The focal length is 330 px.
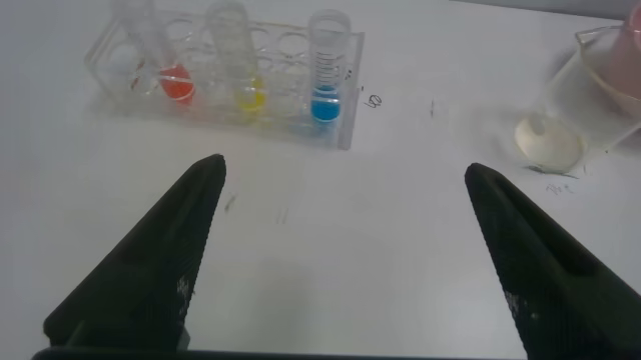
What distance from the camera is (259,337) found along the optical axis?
0.248 metres

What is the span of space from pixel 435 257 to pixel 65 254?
0.316 meters

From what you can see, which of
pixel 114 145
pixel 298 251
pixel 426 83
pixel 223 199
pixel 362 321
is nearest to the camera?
pixel 362 321

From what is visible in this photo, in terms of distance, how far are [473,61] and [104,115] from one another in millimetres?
415

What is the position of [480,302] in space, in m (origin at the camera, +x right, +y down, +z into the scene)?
(0.131, 0.096, 0.261)

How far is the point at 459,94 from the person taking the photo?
1.169ft

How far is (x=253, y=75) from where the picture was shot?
0.280 metres

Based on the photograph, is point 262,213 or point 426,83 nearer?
point 262,213

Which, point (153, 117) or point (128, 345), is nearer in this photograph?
point (128, 345)

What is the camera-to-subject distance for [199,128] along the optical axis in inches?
13.08

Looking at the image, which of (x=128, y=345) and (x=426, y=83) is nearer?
(x=128, y=345)

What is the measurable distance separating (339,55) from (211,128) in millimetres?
161

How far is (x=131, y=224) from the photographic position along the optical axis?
288mm

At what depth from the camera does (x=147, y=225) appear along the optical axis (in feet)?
0.276

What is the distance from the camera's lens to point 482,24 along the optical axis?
408mm

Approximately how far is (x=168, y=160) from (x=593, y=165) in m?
0.417

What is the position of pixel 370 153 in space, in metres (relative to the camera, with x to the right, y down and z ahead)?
(0.051, -0.030, 0.321)

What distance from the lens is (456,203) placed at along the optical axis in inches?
11.75

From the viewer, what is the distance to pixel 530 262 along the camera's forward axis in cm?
8.1

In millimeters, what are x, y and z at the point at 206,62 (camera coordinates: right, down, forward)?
(-117, -128, 341)

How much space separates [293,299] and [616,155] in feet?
1.138

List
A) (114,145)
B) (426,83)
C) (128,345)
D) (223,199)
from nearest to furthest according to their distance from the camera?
(128,345), (223,199), (114,145), (426,83)

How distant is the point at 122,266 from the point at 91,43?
431 mm
